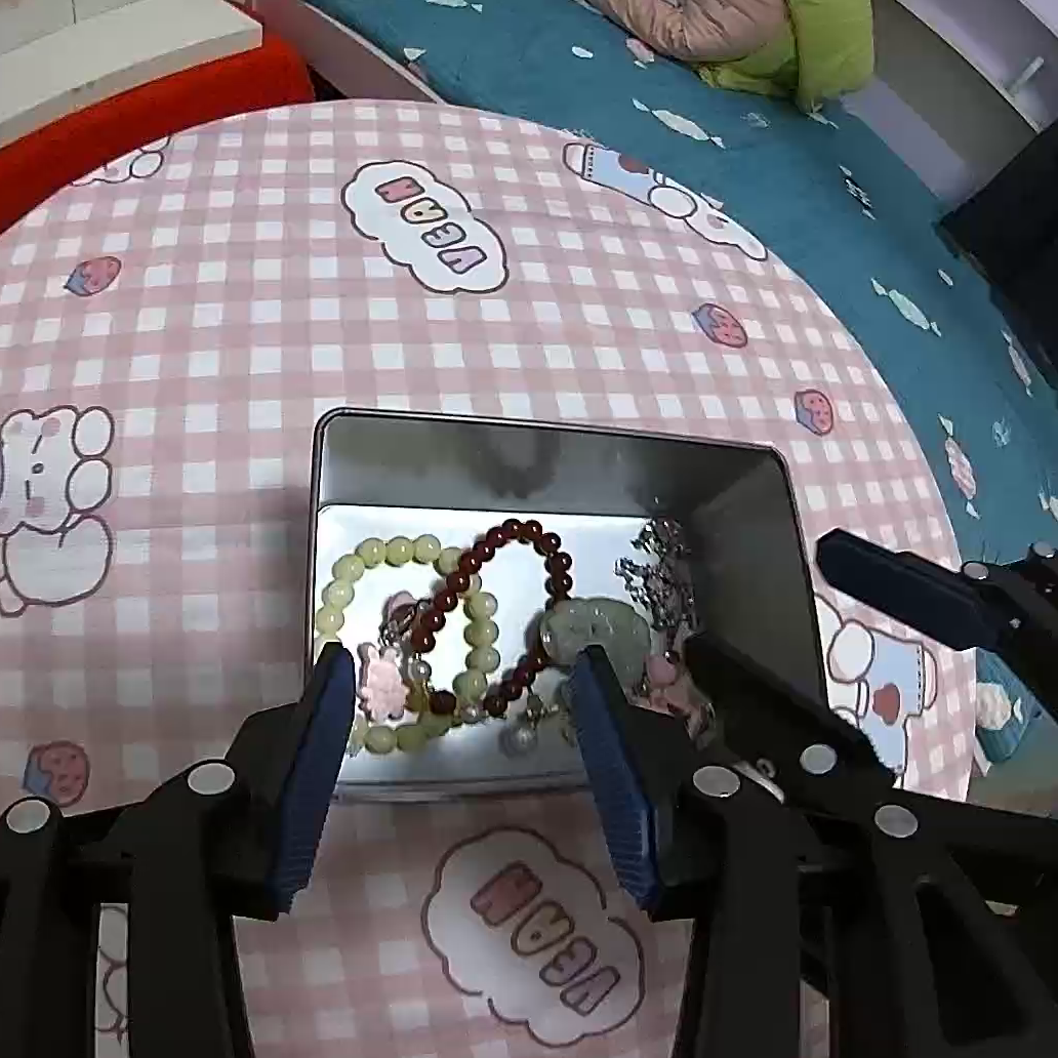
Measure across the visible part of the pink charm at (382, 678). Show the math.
Real size: about 2.4 cm
Opposite edges: (382, 648), (382, 721)
Size in pixels = 721 - 648 = 73 px
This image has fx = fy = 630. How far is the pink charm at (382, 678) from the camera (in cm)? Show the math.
Depth = focal length * real size / size in pixels = 630 * 2.4 / 73 = 20.7 cm
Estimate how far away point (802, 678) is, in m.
0.16
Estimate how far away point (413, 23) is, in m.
0.84
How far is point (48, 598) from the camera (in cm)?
17.9
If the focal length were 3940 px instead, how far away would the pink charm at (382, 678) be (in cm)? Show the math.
Depth = focal length * real size / size in pixels = 3940 * 2.4 / 73 = 129.5 cm
